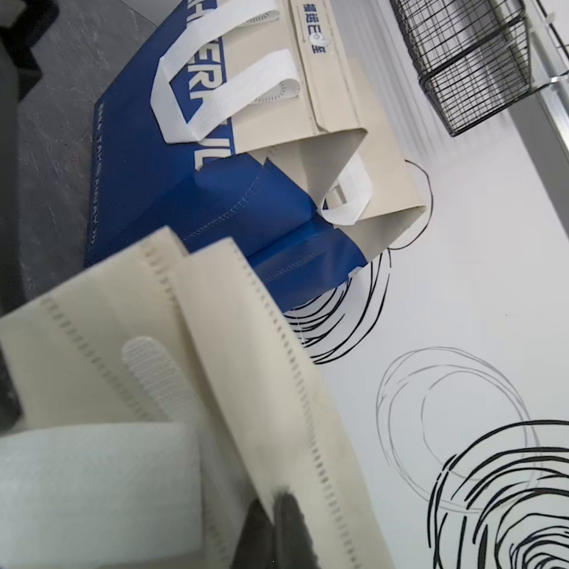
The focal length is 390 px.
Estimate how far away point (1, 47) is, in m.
0.087
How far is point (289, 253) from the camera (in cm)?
36.8
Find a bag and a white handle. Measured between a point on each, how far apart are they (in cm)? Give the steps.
Bag: pixel (239, 112), depth ≈ 27.2 cm
White handle: pixel (354, 182), depth ≈ 33.9 cm
Offset in the image plane ≈ 9.9 cm
Depth offset = 33.9 − 27.2 = 6.7 cm
Straight-line distance = √(offset in the image plane² + depth offset²) = √(9.9² + 6.7²) = 12.0 cm
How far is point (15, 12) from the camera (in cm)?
10.2
